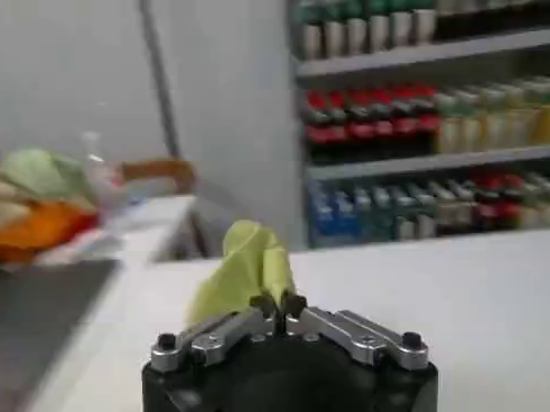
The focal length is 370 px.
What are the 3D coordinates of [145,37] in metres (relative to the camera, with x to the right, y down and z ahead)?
(-0.621, -0.803, 1.732)

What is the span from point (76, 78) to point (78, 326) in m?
1.697

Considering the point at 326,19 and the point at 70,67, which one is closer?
the point at 326,19

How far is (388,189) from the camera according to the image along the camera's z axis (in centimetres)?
150.0

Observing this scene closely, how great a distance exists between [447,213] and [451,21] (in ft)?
2.114

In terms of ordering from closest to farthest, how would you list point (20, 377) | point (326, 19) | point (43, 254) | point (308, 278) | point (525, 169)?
point (20, 377) < point (308, 278) < point (43, 254) < point (326, 19) < point (525, 169)

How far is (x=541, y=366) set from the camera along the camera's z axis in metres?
0.378

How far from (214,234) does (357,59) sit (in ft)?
4.103

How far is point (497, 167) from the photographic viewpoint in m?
1.482

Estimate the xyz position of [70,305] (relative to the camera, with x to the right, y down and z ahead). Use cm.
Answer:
(-31.9, 15.4, 55.2)

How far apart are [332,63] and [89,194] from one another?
0.844m

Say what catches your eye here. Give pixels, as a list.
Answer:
- T-shirt (244, 267)

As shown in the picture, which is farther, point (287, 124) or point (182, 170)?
point (287, 124)

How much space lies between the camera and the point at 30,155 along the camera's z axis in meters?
0.809

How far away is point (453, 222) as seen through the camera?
140.2 centimetres

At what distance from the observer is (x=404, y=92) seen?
1.312m

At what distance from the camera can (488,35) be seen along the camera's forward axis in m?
1.242

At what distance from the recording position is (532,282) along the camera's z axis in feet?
1.651
